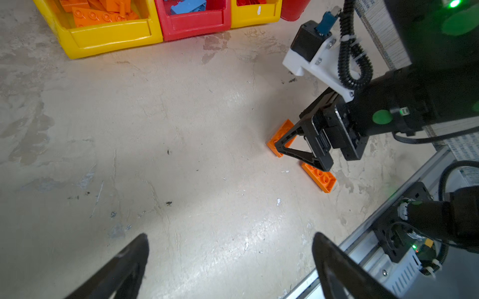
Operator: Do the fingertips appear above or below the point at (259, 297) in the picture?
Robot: Above
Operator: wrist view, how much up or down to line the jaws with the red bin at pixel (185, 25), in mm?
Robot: Up 124 mm
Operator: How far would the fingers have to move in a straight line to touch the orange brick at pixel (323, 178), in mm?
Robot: 263 mm
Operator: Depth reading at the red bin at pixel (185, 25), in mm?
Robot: 260 mm
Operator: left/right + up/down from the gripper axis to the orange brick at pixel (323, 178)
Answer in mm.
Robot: Right 169 mm; down 96 mm
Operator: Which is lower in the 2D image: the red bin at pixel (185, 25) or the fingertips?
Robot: The fingertips
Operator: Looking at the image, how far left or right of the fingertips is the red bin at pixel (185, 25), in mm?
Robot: Left 65 mm
